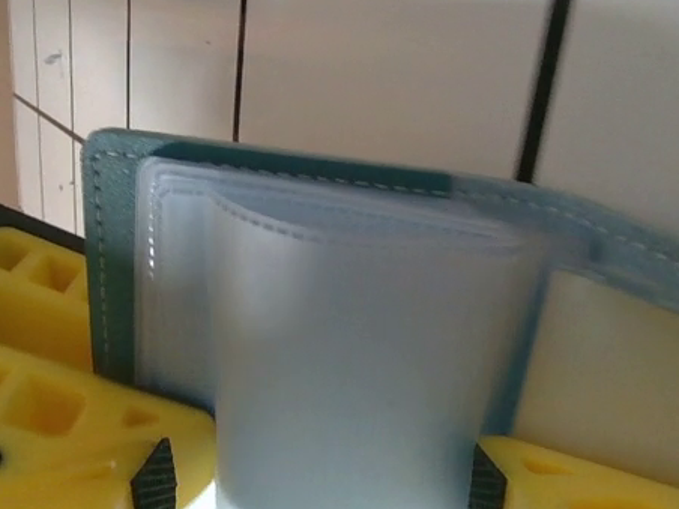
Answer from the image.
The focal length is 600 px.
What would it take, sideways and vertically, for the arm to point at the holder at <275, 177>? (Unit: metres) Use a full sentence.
For a straight-on approach to the holder at <275, 177>, shift the end effector 0.006 meters to the left and 0.044 meters up.
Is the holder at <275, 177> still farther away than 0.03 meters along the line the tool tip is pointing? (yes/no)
no
